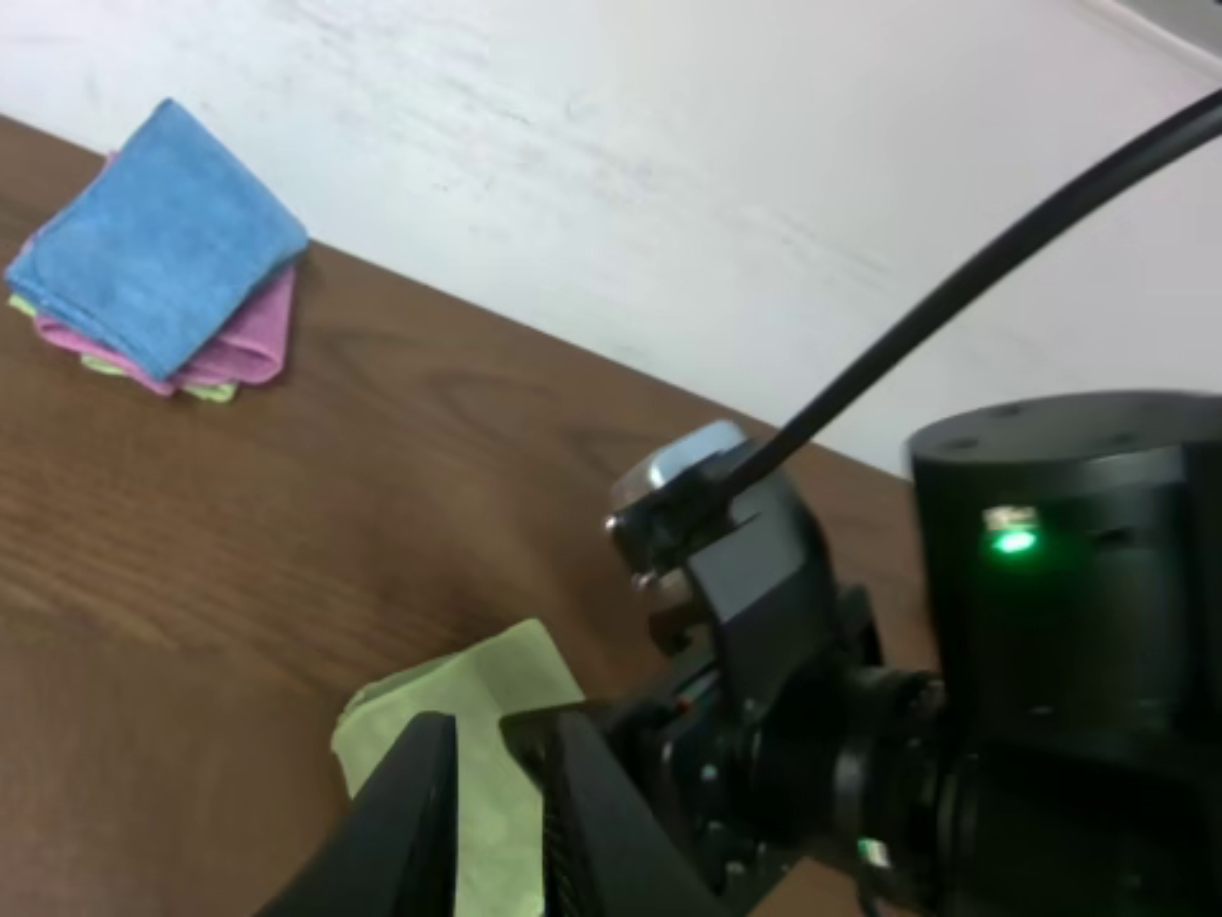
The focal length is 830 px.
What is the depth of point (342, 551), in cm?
49.2
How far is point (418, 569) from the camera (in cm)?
50.5
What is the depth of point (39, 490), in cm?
44.5
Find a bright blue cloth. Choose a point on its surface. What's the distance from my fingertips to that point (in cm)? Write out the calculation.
Where the fingertips would meet: pixel (486, 753), depth ≈ 9.5 cm
Bright blue cloth: pixel (151, 255), depth ≈ 47.0 cm
Ahead = object depth - fingertip depth = 47.0 - 9.5 = 37.5 cm
Right of the fingertips ≈ -19.5 cm
Down from the fingertips ≈ -15.0 cm
Distance = √(ahead² + right² + down²) = √(37.5² + (-19.5)² + (-15.0)²) = 44.8 cm
